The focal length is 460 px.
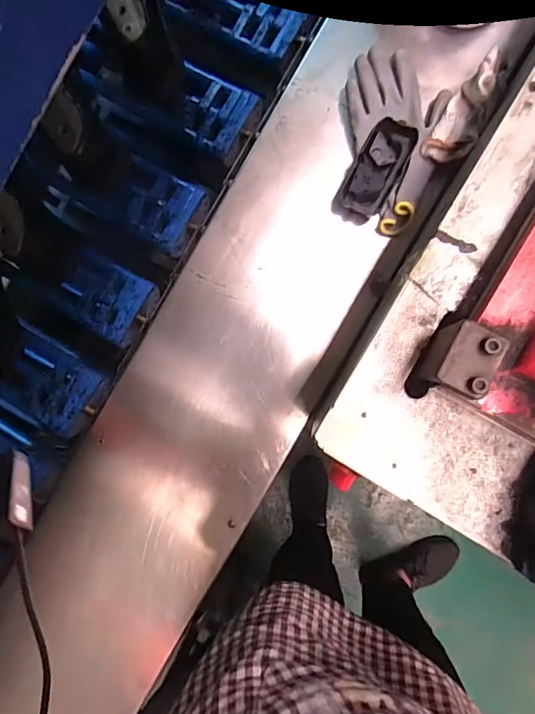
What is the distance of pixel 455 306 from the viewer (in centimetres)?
38.5

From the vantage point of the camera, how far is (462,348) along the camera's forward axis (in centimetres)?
33.0

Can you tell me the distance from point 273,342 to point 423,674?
434 mm

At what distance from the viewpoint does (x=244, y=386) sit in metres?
0.561

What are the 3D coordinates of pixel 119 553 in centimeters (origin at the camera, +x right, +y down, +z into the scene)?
(-18.6, 24.7, 57.5)

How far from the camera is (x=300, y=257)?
0.562 metres

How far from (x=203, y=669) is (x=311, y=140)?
61.5cm

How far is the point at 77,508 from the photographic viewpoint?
0.574 meters

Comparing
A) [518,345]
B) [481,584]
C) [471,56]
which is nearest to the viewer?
[518,345]

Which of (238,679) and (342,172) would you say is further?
(342,172)

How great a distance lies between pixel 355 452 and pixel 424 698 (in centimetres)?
33.5

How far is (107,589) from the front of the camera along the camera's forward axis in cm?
57.4

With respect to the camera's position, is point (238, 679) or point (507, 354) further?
point (238, 679)

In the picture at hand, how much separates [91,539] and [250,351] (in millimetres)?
309

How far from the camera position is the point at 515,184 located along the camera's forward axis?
1.272 ft

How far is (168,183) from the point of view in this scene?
0.601 m

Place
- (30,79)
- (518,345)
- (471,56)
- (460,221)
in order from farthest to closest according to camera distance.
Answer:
(471,56) → (460,221) → (518,345) → (30,79)

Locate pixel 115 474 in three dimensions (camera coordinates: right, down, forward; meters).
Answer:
(-0.192, 0.148, 0.576)

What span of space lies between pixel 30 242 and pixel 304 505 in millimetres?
855

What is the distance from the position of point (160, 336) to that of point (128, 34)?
0.347m

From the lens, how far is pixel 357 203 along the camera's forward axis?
53.5 cm

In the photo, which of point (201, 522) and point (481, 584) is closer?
point (201, 522)

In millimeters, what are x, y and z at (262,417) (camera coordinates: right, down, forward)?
(-6, 74, 558)
